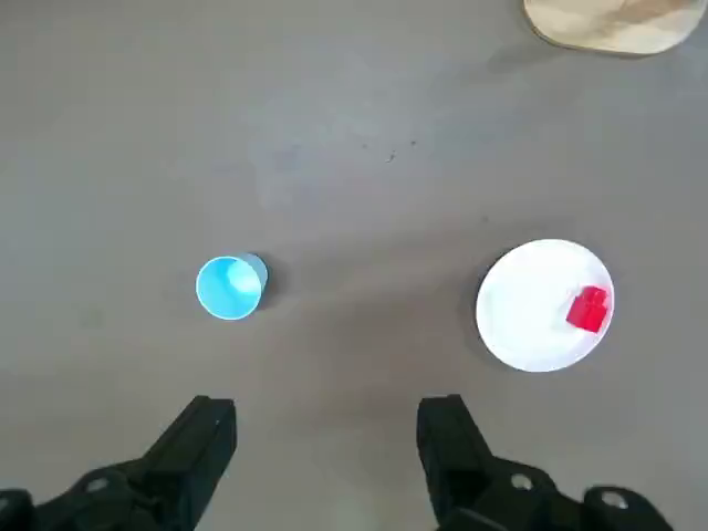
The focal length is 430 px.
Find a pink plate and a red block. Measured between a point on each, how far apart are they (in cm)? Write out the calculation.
Pink plate: at (531, 320), depth ≈ 57.8 cm
Red block: at (587, 309), depth ≈ 55.6 cm
Difference in the image plane ≈ 6.8 cm
Depth difference = 57.8 - 55.6 = 2.2 cm
Distance = √(difference in the image plane² + depth difference²) = √(6.8² + 2.2²) = 7.1 cm
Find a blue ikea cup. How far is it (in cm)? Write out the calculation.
Pixel: (229, 285)
Edge pixels: (231, 256), (231, 320)
Span in the image = 320 - 256 = 64 px
Physical span ≈ 8.2 cm
Distance = focal length · physical span / span in the image = 430 · 8.2 / 64 = 55.1 cm
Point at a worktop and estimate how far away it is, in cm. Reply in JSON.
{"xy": [365, 133], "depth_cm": 54.0}
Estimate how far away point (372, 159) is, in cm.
54.6
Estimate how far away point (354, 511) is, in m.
0.652
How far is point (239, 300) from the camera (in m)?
0.565
